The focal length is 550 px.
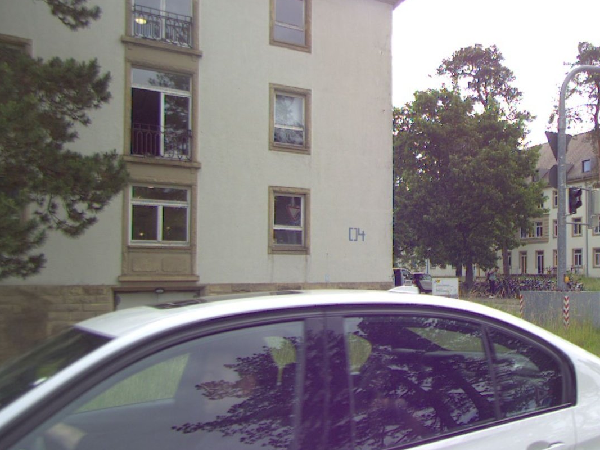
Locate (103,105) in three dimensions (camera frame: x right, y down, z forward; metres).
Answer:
(-5.70, -3.40, 17.99)

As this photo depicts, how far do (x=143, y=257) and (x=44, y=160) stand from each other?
619 cm

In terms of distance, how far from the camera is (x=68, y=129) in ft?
50.3

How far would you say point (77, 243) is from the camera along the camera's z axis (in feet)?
57.4

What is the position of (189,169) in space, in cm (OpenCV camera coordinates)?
(-343, -169, 1874)

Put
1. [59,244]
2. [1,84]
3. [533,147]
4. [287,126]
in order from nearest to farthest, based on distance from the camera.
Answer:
[1,84]
[59,244]
[287,126]
[533,147]

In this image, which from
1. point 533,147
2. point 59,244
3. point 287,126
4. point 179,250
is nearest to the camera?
point 59,244

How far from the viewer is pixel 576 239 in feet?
195

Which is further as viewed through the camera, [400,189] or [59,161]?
[400,189]

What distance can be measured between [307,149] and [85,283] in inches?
324

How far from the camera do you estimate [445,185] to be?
34.9 meters

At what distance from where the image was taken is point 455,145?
36.0 m

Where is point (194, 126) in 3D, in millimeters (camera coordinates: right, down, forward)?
(-3263, -3032, 18871)

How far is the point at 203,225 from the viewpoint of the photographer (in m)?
18.8

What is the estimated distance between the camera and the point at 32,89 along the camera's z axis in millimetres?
11903

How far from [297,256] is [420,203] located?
16.7 meters

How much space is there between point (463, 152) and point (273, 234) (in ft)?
53.2

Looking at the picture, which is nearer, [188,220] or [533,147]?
[188,220]

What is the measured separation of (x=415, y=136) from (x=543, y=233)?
3979 cm

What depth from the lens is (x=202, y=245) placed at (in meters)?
18.7

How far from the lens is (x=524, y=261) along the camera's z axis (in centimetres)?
6713

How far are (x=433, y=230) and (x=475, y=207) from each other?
291cm

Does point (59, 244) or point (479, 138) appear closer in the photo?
point (59, 244)
